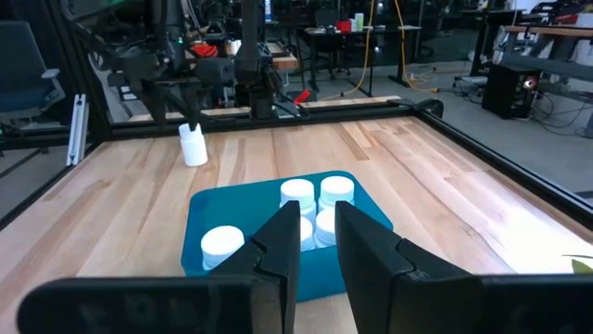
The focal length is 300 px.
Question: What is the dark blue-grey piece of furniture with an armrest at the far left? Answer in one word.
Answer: Chair

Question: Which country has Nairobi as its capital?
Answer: Kenya

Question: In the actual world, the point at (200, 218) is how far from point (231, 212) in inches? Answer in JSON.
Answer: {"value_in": 1.4}

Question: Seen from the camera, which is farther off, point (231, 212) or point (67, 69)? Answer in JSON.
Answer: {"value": "point (67, 69)"}

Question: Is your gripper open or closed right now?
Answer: It's open

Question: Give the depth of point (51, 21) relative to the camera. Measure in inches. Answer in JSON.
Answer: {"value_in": 22.0}

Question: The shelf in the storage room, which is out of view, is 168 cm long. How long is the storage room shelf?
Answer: 168 cm

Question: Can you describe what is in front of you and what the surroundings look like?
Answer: A light wooden tabletop with a dark frame is in front of me, holding a teal tray with several white bottles or containers in it. Another white container is near the far edge, by a dark robot arm. Behind the table is a workspace with a chair, other tables, cables and equipment.

